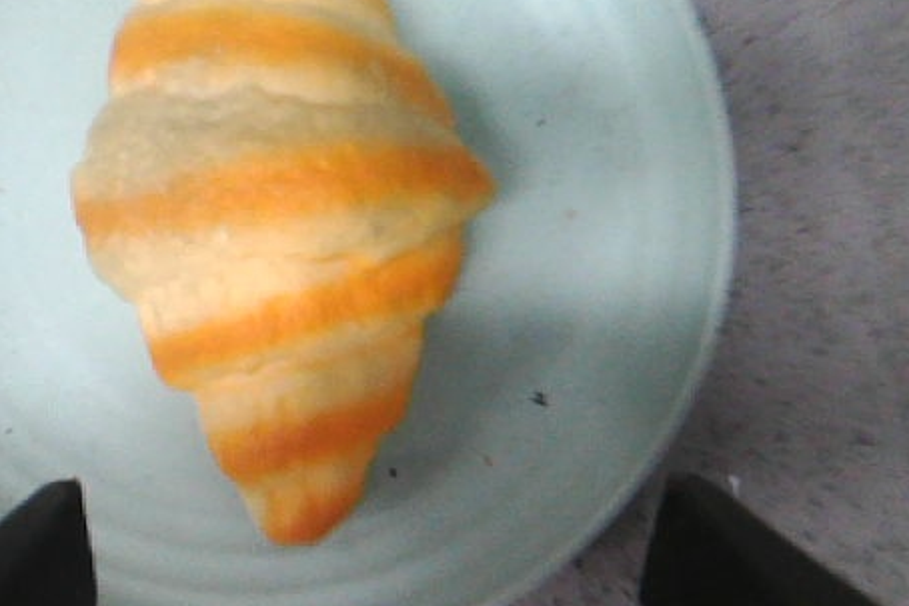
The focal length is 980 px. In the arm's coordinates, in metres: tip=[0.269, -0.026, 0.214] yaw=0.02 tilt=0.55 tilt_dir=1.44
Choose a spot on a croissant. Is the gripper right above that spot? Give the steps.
Croissant: pixel (281, 187)
Going straight down, the gripper lands at: (354, 519)
Error right in the image: about -0.014 m
Error up in the image: about 0.057 m
Image right, in the arm's axes = (cos(yaw), sin(yaw)) = (cos(0.02), sin(0.02)) = (1.000, 0.020)
Image up, in the arm's axes = (-sin(yaw), cos(yaw)) = (-0.020, 1.000)
Move = error right * image right + error up * image up = -0.014 * (1.000, 0.020) + 0.057 * (-0.020, 1.000) = (-0.015, 0.057) m
New position = tip + move = (0.269, -0.026) + (-0.015, 0.057) = (0.254, 0.031) m
Distance to move = sqrt((-0.015)^2 + 0.057^2) = 0.059 m
Lined up (within 0.02 m)? 0.059 >= 0.02, so no
